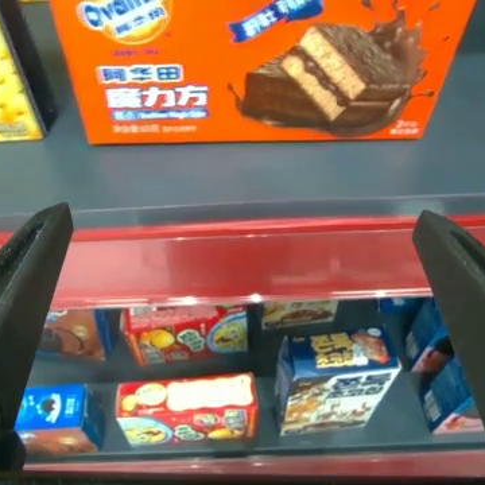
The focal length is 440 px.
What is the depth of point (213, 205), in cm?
20.6
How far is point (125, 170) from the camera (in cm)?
22.5
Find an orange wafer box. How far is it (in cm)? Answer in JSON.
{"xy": [197, 69], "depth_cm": 20.5}
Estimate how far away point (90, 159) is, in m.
0.23
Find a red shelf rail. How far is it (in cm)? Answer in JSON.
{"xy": [310, 257], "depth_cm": 20.2}
